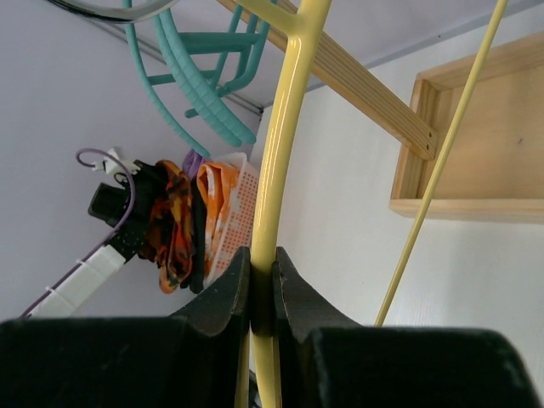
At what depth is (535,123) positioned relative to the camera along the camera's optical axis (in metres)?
0.42

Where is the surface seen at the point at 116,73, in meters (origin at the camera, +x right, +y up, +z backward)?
(-0.418, 0.358, -0.886)

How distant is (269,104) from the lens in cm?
105.8

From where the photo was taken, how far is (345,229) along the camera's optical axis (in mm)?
632

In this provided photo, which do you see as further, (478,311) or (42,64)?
(42,64)

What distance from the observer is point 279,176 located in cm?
11.0

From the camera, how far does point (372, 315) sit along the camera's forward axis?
0.53m

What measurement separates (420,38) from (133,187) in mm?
656

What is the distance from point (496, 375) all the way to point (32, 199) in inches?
38.35

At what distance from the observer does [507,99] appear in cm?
46.3

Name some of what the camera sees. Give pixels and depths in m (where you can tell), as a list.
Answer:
- white basket (242, 200): 0.832 m
- yellow hanger (285, 127)

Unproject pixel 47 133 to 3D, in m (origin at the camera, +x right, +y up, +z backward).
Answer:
(-0.550, 0.181, -0.806)

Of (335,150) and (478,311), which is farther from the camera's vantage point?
(335,150)

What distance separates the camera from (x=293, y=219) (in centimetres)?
76.6

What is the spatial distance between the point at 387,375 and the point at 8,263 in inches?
38.83

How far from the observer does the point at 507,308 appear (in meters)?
0.39

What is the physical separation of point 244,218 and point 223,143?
34.3 cm

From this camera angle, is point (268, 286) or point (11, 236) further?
point (11, 236)
